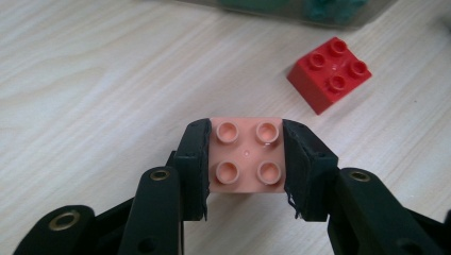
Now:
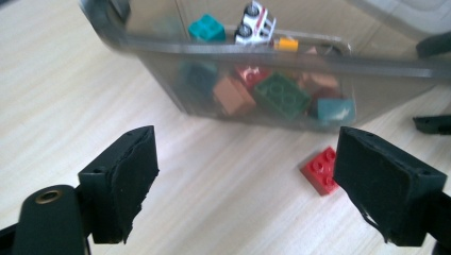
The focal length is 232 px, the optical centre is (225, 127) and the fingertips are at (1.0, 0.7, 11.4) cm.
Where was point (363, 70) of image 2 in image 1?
out of view
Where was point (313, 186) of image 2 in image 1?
[306, 101]
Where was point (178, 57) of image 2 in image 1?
out of view
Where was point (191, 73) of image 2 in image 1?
out of view
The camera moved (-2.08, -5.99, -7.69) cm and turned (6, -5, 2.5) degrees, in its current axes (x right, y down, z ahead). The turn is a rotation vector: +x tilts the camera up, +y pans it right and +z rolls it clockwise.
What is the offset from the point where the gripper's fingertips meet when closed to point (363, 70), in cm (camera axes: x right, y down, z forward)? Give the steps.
Match in image 1: out of view, so can't triangulate
Depth by eye ≈ 11.6 cm
Right of the camera = (x − centre x) × depth ÷ focal length = (363 − 225) × 11.6 ÷ 232 = 6.9 cm
Down from the camera = (y − centre y) × depth ÷ focal length = (70 − 127) × 11.6 ÷ 232 = -2.8 cm
Offset = (right, down, depth) − fingertips = (6.9, -2.8, 11.6) − (1.0, 0.7, 11.4) = (5.9, -3.5, 0.2) cm
Between the fingers? no
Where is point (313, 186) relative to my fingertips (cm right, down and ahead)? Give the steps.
Match in image 1: (306, 101)
Lens distortion: small
With the camera's turn undone = (306, 101) rotated by (-6, 5, -2.5) degrees = (328, 121)
Shift in y = 121 − 186 = -65 px
Pixels from centre = 121 − 127 = -6 px
Depth = (focal length × move down − pixels from centre × move ahead) ÷ shift = (232 × (-5.99) − (-6) × (-7.69)) ÷ (-65) = (-1389.68 − 46.14) ÷ (-65) = -1435.82 ÷ (-65) = 22.1 cm
Right of the camera = (x − centre x) × depth ÷ focal length = (313 − 225) × 22.1 ÷ 232 = 8.4 cm
Down from the camera = (y − centre y) × depth ÷ focal length = (186 − 127) × 22.1 ÷ 232 = 5.6 cm
Offset = (right, down, depth) − fingertips = (8.4, 5.6, 22.1) − (1.0, 0.7, 11.4) = (7.4, 4.9, 10.7) cm
Between the fingers? no
